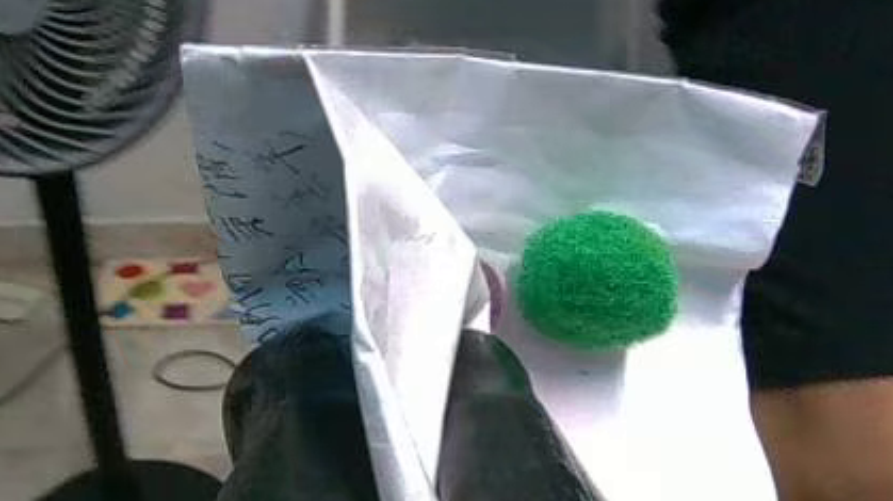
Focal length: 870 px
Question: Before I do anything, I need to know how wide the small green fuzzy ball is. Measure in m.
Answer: 0.020

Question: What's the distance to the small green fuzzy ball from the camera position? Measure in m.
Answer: 0.107

